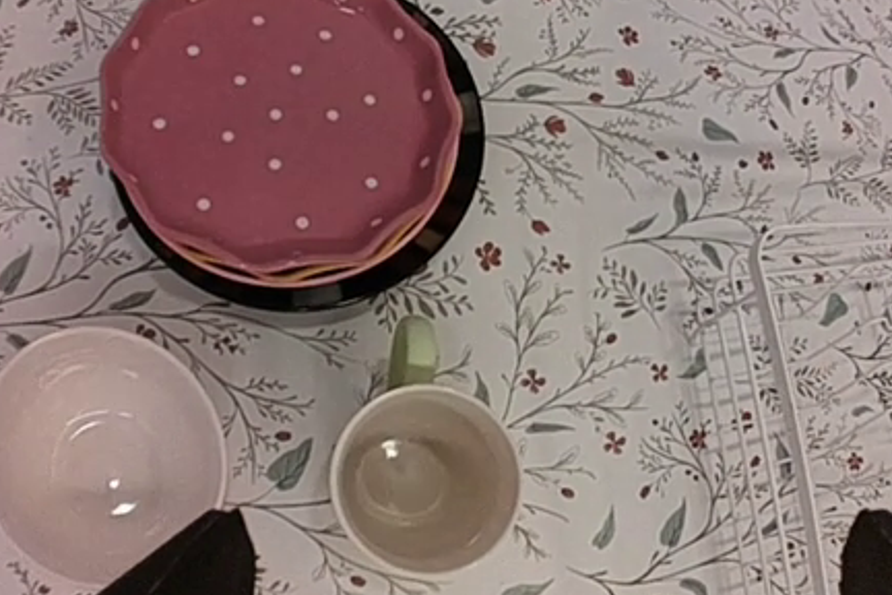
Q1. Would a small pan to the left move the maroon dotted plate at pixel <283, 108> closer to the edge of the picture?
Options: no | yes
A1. no

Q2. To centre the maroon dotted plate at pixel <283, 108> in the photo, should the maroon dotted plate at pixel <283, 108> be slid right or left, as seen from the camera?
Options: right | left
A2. right

